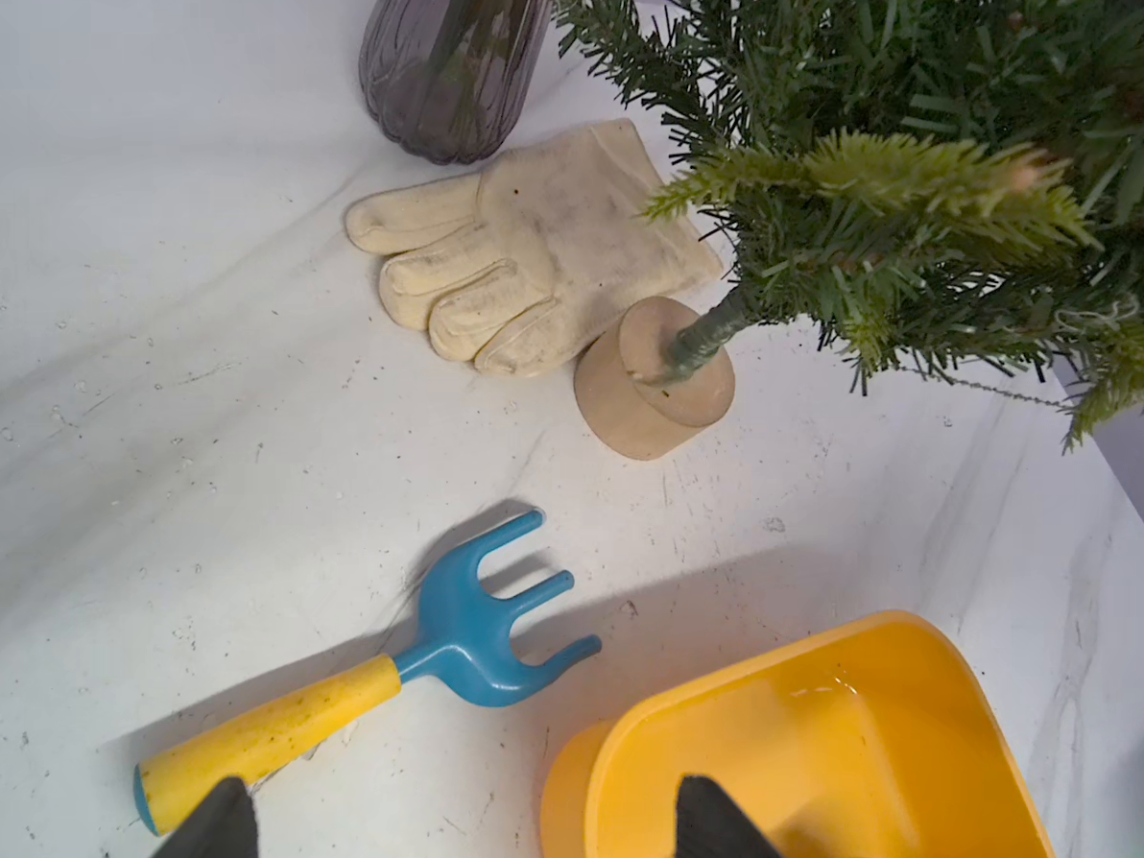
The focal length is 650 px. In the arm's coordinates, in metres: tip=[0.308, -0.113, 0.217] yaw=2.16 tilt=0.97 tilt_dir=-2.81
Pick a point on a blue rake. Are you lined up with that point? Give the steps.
Blue rake: pixel (465, 636)
Spot straight below the gripper: (309, 794)
Offset right in the image ≈ 0.059 m
Offset up in the image ≈ 0.059 m
Image right, in the arm's axes = (cos(yaw), sin(yaw)) = (cos(2.16), sin(2.16)) = (-0.556, 0.831)
Image up, in the arm's axes = (-sin(yaw), cos(yaw)) = (-0.831, -0.556)
Move = offset right × image right + offset up × image up = 0.059 × (-0.556, 0.831) + 0.059 × (-0.831, -0.556) = (-0.082, 0.016) m
New position = tip + move = (0.308, -0.113) + (-0.082, 0.016) = (0.226, -0.097) m
Distance to move = √((-0.082)² + 0.016²) = 0.084 m
Lined up (within 0.02 m)? 0.084 ≥ 0.02, so no
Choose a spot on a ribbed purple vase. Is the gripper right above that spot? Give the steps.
Ribbed purple vase: pixel (465, 31)
Spot straight below the gripper: (309, 794)
Offset right in the image ≈ 0.030 m
Offset up in the image ≈ 0.341 m
Image right, in the arm's axes = (cos(yaw), sin(yaw)) = (cos(2.16), sin(2.16)) = (-0.556, 0.831)
Image up, in the arm's axes = (-sin(yaw), cos(yaw)) = (-0.831, -0.556)
Move = offset right × image right + offset up × image up = 0.030 × (-0.556, 0.831) + 0.341 × (-0.831, -0.556) = (-0.300, -0.165) m
New position = tip + move = (0.308, -0.113) + (-0.300, -0.165) = (0.008, -0.278) m
Distance to move = √((-0.300)² + (-0.165)²) = 0.342 m
Lined up (within 0.02 m)? 0.342 ≥ 0.02, so no
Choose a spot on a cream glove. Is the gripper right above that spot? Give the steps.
Cream glove: pixel (528, 248)
Spot straight below the gripper: (309, 794)
Offset right in the image ≈ 0.096 m
Offset up in the image ≈ 0.280 m
Image right, in the arm's axes = (cos(yaw), sin(yaw)) = (cos(2.16), sin(2.16)) = (-0.556, 0.831)
Image up, in the arm's axes = (-sin(yaw), cos(yaw)) = (-0.831, -0.556)
Move = offset right × image right + offset up × image up = 0.096 × (-0.556, 0.831) + 0.280 × (-0.831, -0.556) = (-0.286, -0.076) m
New position = tip + move = (0.308, -0.113) + (-0.286, -0.076) = (0.022, -0.189) m
Distance to move = √((-0.286)² + (-0.076)²) = 0.296 m
Lined up (within 0.02 m)? 0.296 ≥ 0.02, so no
